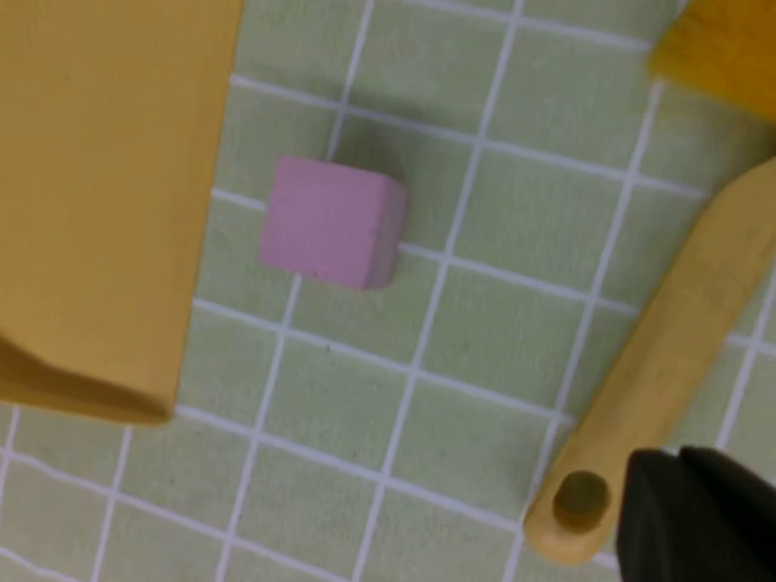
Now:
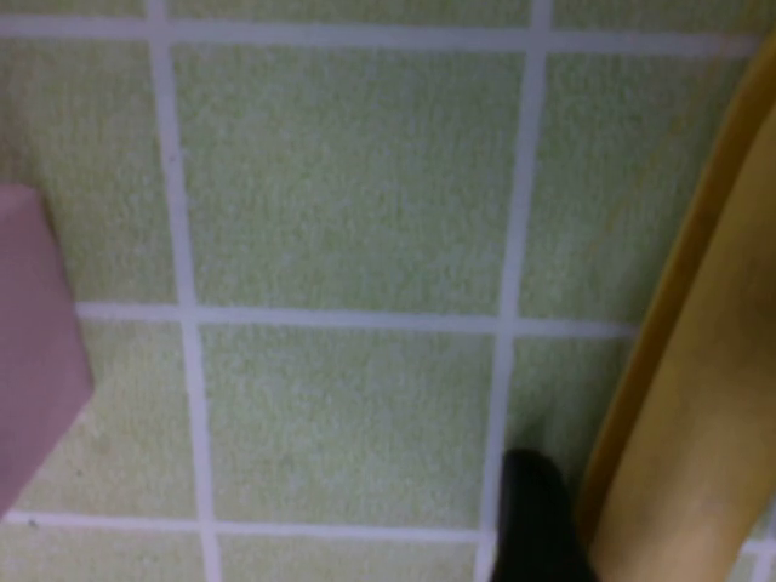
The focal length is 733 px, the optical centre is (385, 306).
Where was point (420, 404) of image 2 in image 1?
[512, 322]
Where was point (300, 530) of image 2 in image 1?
[433, 381]
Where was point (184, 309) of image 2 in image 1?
[419, 247]
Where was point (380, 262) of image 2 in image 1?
[513, 245]
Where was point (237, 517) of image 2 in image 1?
[404, 365]
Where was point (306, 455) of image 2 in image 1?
[449, 337]
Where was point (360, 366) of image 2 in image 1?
[489, 295]
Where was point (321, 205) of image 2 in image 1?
[494, 213]
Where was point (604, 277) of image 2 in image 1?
[613, 275]
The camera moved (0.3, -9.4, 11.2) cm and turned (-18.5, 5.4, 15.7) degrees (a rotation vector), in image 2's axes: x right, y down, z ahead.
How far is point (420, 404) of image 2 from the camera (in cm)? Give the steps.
Same point in image 1: (512, 322)
Lens distortion: small
Without the rotation = (512, 322) rotated by (18.5, -5.4, -15.7) degrees = (413, 55)
Shift in y = 55 - 404 = -349 px
Pixels from centre = 55 - 306 = -251 px
Depth = (focal length · move down - pixels from centre · move ahead) / shift = (733 · (-9.4) - (-251) · 11.2) / (-349) = (-6890.2 - (-2811.2)) / (-349) = -4079 / (-349) = 11.7 cm
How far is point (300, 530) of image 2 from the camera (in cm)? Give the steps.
Same point in image 1: (433, 381)
Lens distortion: small
Without the rotation = (433, 381) rotated by (18.5, -5.4, -15.7) degrees = (350, 138)
Shift in y = 138 - 530 = -392 px
Pixels from centre = 138 - 306 = -168 px
Depth = (focal length · move down - pixels from centre · move ahead) / shift = (733 · (-9.4) - (-168) · 11.2) / (-392) = (-6890.2 - (-1881.6)) / (-392) = -5008.6 / (-392) = 12.8 cm
